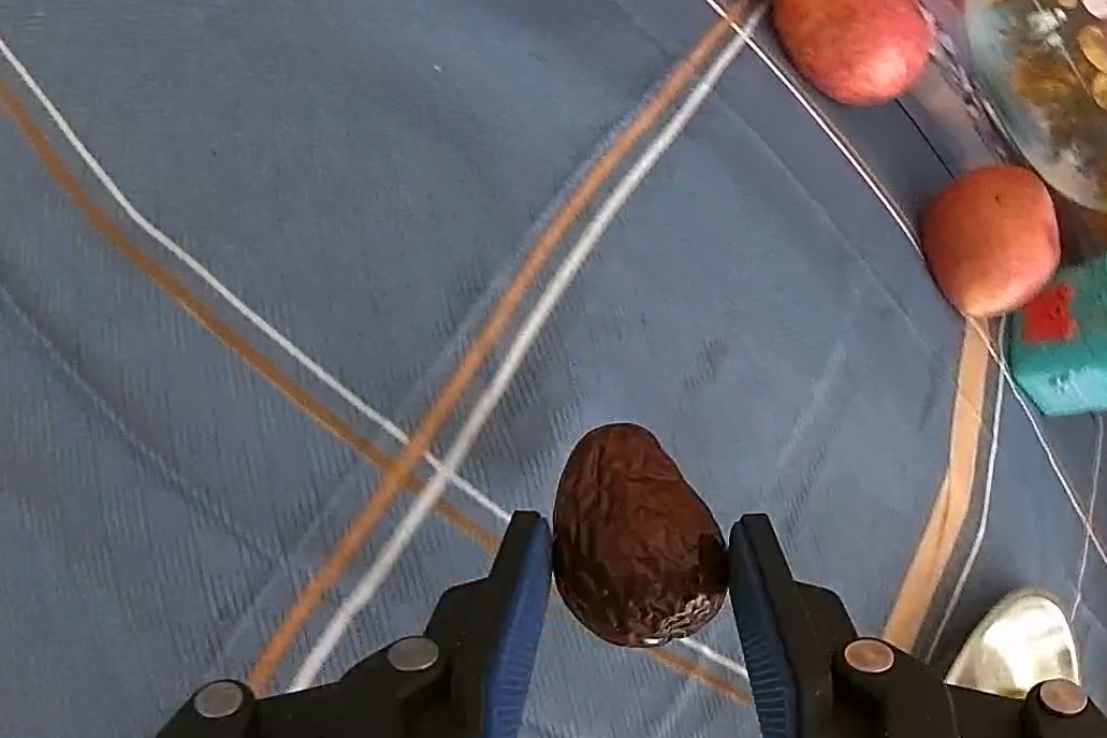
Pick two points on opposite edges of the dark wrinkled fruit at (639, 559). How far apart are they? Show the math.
Physical size ≈ 4.2 cm
Edges: (566, 461), (695, 634)
Apparent size = √((695 − 566)² + (634 − 461)²) = 216 px
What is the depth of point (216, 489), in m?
0.13
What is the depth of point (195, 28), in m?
0.14
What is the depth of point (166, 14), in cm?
13.1
